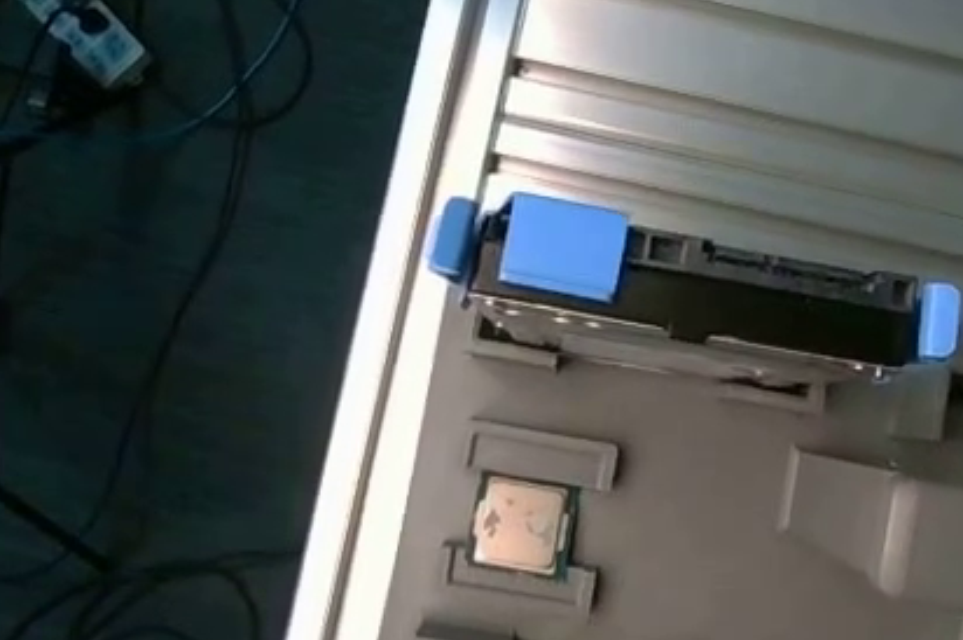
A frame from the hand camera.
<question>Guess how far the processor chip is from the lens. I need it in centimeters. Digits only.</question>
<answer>34.0</answer>
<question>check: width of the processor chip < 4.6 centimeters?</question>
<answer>Yep.</answer>
